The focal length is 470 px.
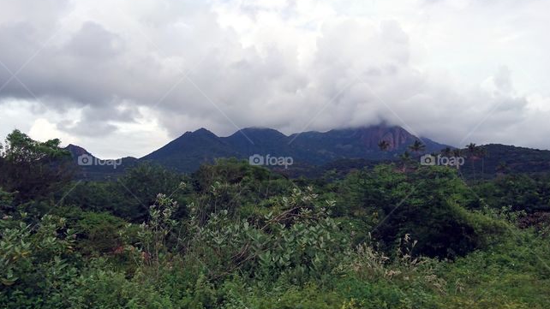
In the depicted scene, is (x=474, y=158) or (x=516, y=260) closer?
(x=516, y=260)

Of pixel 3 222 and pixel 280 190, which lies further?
pixel 280 190

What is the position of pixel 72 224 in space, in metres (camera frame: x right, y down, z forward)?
(-6.07, 2.10, 13.76)

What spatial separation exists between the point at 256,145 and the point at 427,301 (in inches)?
1429

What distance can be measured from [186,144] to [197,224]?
114 ft

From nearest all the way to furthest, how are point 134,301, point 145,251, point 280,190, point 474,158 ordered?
point 134,301 < point 145,251 < point 280,190 < point 474,158

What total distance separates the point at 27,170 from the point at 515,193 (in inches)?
753

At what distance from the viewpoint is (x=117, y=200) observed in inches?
718

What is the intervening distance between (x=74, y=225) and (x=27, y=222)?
1.43 metres

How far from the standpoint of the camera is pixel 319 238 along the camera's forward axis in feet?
26.7

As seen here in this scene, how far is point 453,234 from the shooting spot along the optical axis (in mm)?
11694

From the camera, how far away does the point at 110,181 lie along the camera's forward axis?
20537 millimetres

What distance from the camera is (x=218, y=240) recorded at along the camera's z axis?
7832 millimetres

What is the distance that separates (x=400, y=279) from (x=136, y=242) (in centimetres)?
508

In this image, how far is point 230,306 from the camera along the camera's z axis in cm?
595

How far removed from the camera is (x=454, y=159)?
1826 cm

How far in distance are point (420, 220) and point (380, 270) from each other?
417 centimetres

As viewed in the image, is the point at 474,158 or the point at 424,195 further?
the point at 474,158

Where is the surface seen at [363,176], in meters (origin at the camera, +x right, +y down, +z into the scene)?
(2.52, 0.63, 13.46)

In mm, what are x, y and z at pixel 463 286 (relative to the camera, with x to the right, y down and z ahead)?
(3223, 2254, 8218)

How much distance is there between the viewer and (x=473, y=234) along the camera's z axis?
11.6m

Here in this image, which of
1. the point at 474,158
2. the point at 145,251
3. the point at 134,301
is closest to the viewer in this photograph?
the point at 134,301

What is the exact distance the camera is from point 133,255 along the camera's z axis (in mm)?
8199
